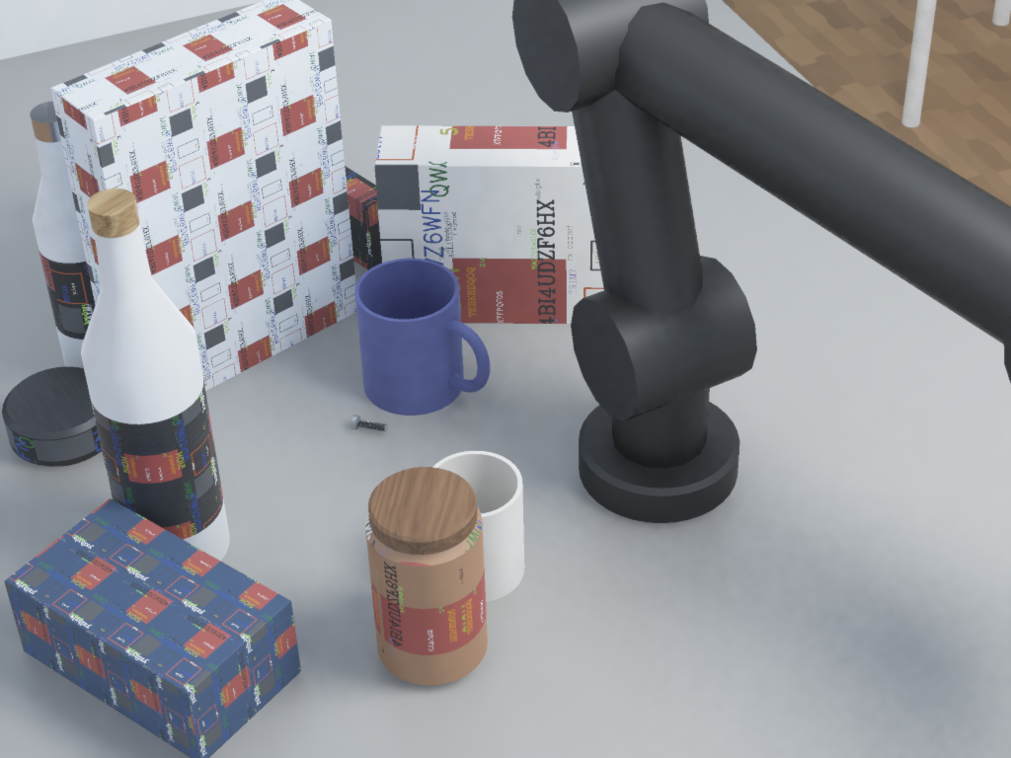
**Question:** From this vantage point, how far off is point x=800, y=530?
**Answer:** It's 1.37m away.

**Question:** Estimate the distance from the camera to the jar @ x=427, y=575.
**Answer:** 1.19m or so.

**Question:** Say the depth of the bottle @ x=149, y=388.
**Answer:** Maybe 1.23m.

